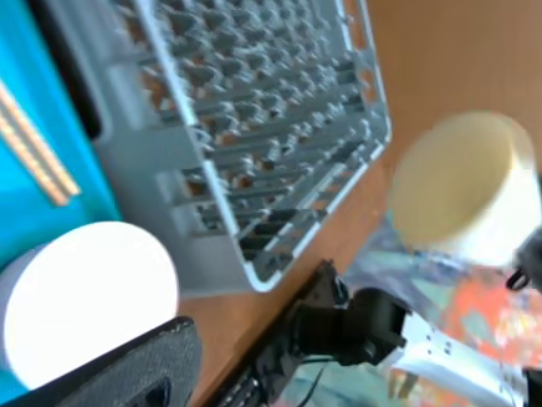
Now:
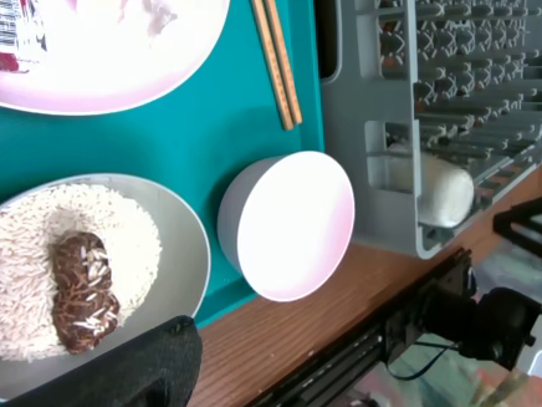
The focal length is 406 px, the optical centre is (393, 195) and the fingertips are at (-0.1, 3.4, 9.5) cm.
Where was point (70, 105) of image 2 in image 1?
out of view
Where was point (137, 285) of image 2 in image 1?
out of view
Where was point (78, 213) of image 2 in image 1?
out of view
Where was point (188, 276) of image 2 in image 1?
out of view
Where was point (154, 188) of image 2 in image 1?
out of view
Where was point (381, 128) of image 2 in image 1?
[175, 177]
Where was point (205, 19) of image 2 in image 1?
out of view
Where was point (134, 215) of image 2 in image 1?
out of view
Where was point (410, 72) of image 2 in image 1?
[183, 117]
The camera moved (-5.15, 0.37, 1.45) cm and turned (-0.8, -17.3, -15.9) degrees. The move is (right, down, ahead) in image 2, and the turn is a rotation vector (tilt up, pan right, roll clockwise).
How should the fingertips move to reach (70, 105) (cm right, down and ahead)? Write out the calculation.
Match in image 1: out of view, so can't triangulate
Depth ≈ 21.1 cm
Right of the camera ≈ -17.1 cm
Down from the camera ≈ -4.8 cm
From the fingertips = (right, down, depth) − fingertips = (-17.1, -4.8, 21.1) − (-0.1, 3.4, 9.5) = (-17.0, -8.2, 11.6) cm
Is that point where the fingertips would close? no
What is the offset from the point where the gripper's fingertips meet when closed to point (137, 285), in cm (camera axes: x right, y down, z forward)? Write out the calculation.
Match in image 1: out of view, so can't triangulate
Depth ≈ 25.7 cm
Right of the camera ≈ -16.5 cm
Down from the camera ≈ 5.8 cm
From the fingertips = (right, down, depth) − fingertips = (-16.5, 5.8, 25.7) − (-0.1, 3.4, 9.5) = (-16.4, 2.4, 16.2) cm
Is that point where the fingertips would close? no
